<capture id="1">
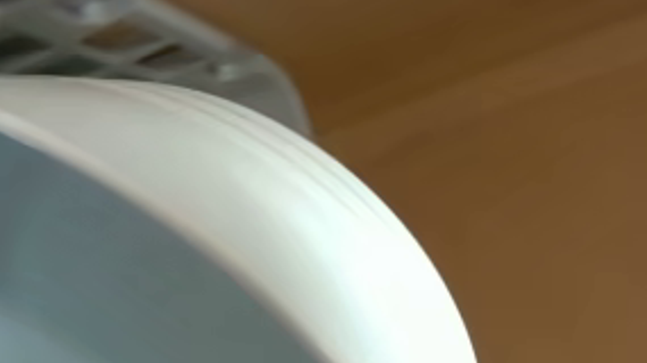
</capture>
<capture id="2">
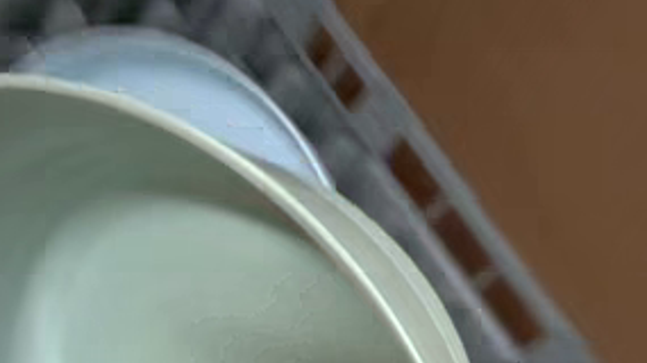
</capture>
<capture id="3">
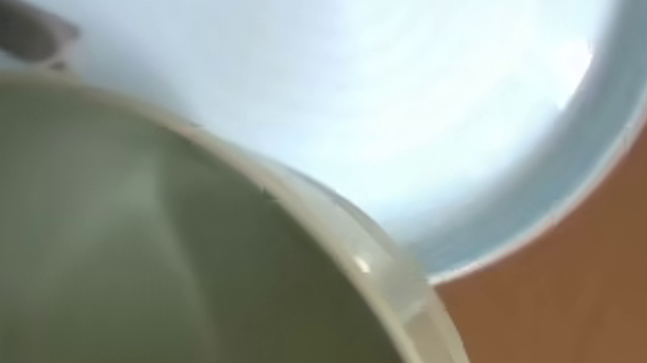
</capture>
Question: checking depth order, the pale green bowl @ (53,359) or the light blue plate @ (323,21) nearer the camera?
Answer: The pale green bowl

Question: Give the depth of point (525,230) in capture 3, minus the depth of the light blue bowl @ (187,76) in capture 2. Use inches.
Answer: -3.9 in

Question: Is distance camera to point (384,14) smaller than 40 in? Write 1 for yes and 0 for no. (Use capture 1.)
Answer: 1

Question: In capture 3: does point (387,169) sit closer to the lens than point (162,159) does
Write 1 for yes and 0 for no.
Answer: 0

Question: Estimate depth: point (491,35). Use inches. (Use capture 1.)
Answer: Approx. 18.5 in

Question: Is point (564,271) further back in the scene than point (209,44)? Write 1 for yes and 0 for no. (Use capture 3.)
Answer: 1

